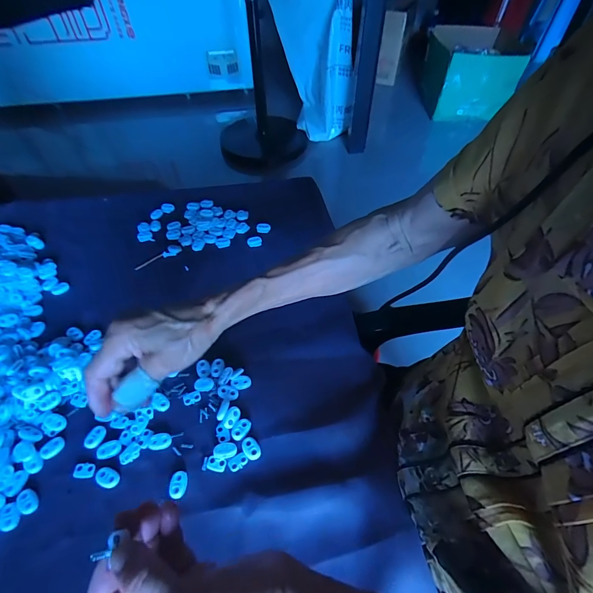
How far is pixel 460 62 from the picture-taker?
1556 millimetres

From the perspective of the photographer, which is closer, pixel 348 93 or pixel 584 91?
pixel 584 91

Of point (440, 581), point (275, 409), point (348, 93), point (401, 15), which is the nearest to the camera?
point (440, 581)

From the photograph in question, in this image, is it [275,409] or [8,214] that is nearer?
[275,409]

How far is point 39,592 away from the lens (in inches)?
10.91

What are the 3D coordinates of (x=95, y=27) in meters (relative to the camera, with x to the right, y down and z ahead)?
(-0.855, -1.147, 1.478)

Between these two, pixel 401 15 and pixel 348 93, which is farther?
pixel 401 15

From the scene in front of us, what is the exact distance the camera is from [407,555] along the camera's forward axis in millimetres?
289

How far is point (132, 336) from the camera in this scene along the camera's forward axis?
25.8 centimetres

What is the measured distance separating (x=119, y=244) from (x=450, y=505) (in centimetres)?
53.1

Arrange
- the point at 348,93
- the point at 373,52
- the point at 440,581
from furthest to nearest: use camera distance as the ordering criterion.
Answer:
the point at 348,93
the point at 373,52
the point at 440,581

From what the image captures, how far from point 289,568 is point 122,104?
7.207 ft

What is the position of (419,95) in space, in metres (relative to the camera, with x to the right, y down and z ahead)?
(0.607, -0.992, 1.710)

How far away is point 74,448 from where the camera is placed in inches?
13.66

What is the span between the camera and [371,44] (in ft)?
4.332

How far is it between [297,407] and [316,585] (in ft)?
0.592

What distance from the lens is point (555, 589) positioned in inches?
8.41

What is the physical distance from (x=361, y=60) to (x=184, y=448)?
59.85 inches

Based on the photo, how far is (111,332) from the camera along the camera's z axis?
0.256m

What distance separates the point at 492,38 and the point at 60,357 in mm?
2300

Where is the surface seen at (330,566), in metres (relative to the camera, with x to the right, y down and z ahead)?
(0.028, 0.224, 0.289)

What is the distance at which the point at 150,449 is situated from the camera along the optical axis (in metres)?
0.345

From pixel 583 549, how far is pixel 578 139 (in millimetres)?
221
